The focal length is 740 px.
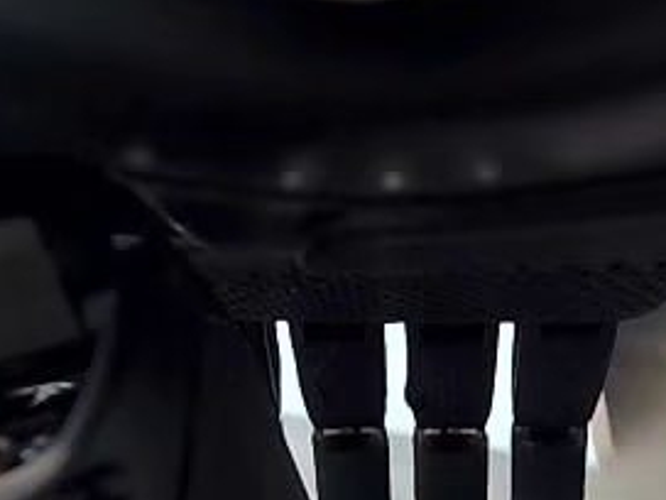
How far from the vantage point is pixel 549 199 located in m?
0.057

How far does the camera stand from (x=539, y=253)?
2.34 inches

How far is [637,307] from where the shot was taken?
8.3 centimetres

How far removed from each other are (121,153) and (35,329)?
0.050 ft

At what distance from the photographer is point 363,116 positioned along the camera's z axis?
54mm

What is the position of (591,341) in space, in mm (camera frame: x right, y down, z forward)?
(45, 16, 124)

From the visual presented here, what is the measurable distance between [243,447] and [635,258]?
0.125 ft

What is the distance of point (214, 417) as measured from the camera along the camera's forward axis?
6.3 centimetres

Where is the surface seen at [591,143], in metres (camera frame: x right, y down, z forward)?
(0.019, -0.008, 0.054)

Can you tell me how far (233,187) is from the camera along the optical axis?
0.056 metres

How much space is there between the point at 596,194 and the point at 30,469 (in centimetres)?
4.6

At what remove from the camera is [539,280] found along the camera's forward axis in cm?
7.5

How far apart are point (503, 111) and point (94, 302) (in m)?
0.034

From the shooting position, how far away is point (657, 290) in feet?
0.252

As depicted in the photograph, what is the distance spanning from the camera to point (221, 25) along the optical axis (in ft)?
0.167

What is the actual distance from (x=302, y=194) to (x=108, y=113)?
0.045 ft

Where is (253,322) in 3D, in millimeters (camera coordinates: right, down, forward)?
(-9, 8, 80)
